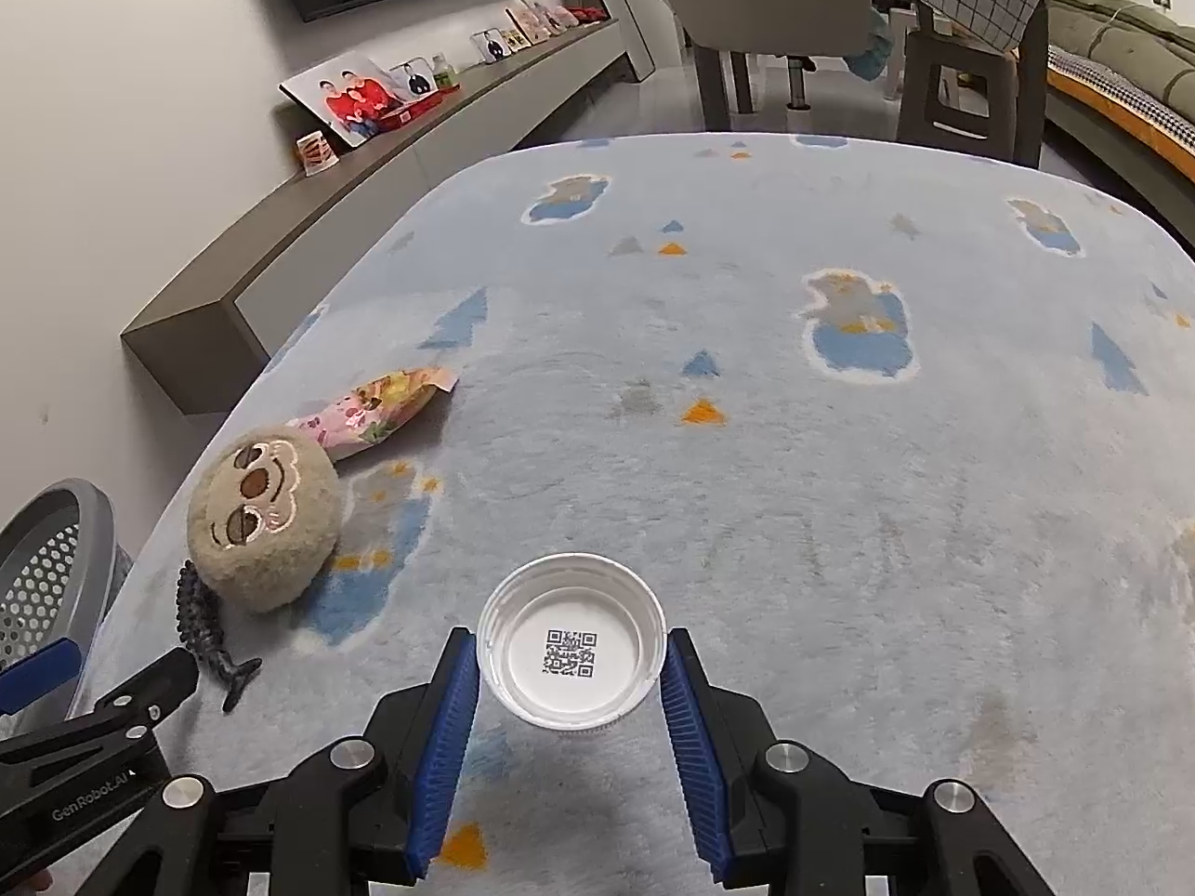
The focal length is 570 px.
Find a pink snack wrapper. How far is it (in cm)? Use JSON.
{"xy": [381, 404], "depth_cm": 24.4}
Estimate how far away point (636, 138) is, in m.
0.426
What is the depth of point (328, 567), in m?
0.212
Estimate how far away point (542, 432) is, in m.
0.228
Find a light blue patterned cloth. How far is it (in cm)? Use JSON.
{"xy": [985, 526], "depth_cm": 15.7}
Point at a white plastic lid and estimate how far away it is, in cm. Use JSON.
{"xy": [572, 636], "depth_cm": 12.5}
